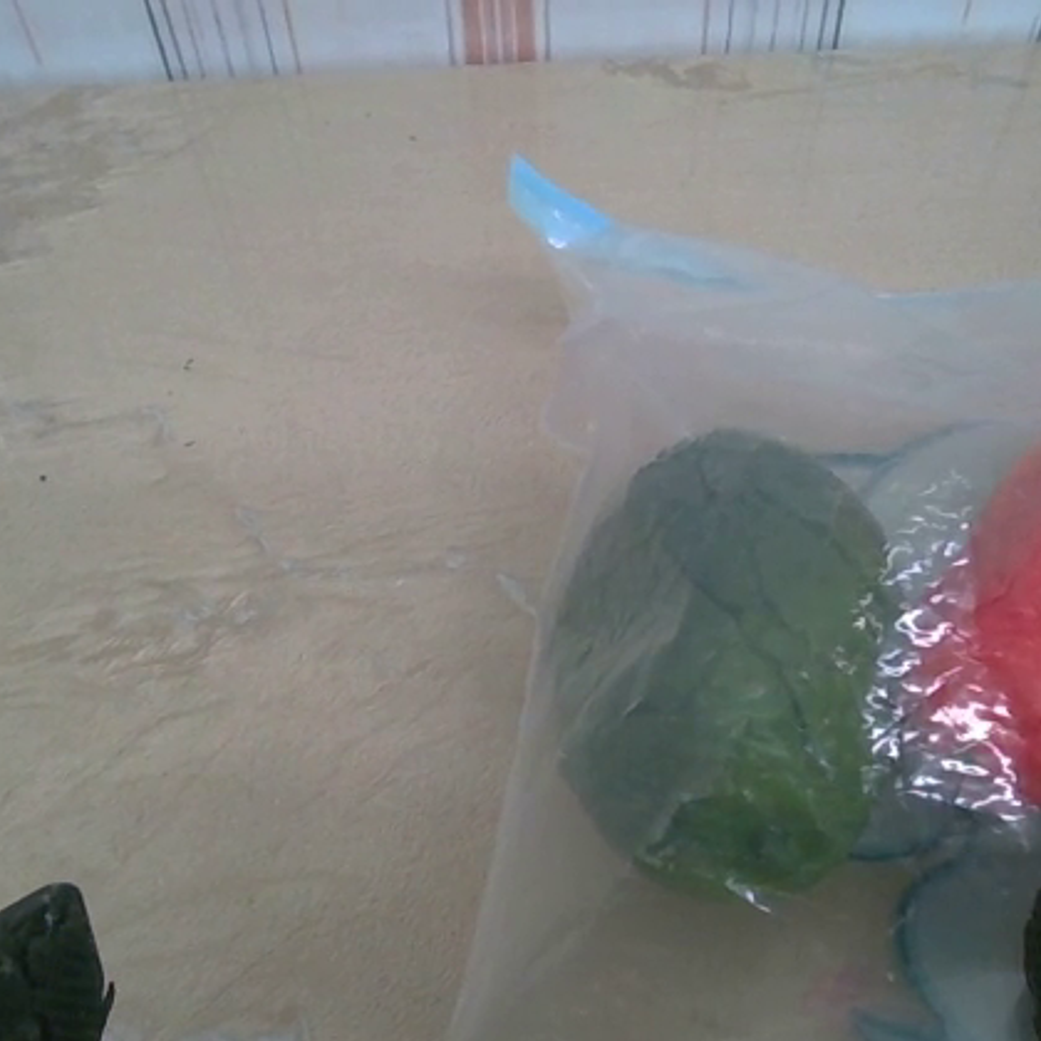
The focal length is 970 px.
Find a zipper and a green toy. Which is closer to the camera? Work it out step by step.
Zipper: at (556, 204), depth ≈ 29.9 cm
Green toy: at (724, 658), depth ≈ 13.0 cm
Comparison: 13.0 < 29.9
Closer to the camera: green toy
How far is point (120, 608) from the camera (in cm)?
20.7
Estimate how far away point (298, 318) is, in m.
0.269
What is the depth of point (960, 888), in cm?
16.2
